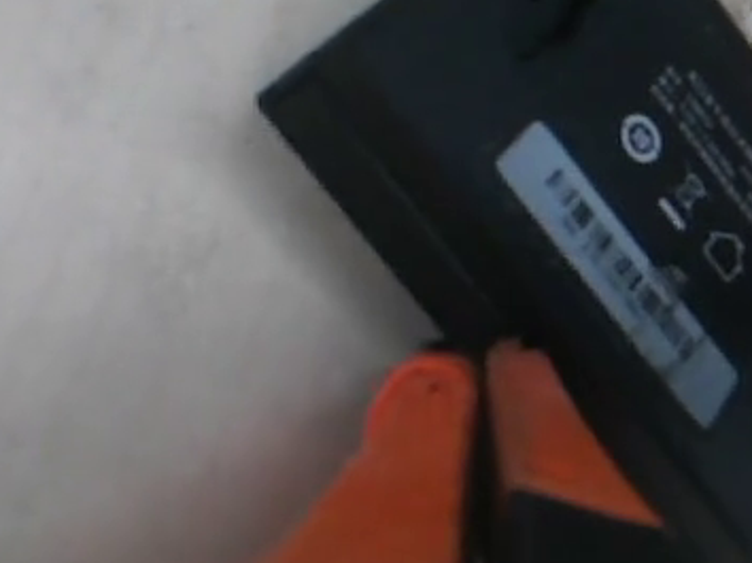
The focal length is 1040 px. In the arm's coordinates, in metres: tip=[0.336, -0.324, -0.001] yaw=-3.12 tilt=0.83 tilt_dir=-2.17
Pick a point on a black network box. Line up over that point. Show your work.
Black network box: at (606, 175)
Spot straight below the gripper: (465, 420)
Error right in the picture ~ 0.006 m
Error up in the picture ~ 0.026 m
Picture right, in the arm's axes = (cos(yaw), sin(yaw)) = (cos(-3.12), sin(-3.12)) = (-1.000, -0.022)
Picture up, in the arm's axes = (-sin(yaw), cos(yaw)) = (0.022, -1.000)
Move = error right * picture right + error up * picture up = 0.006 * (-1.000, -0.022) + 0.026 * (0.022, -1.000) = (-0.005, -0.026) m
New position = tip + move = (0.336, -0.324) + (-0.005, -0.026) = (0.331, -0.350) m
Distance to move = sqrt((-0.005)**2 + (-0.026)**2) = 0.026 m
Lined up to begin with (within 0.02 m)? 0.026 >= 0.02, so no
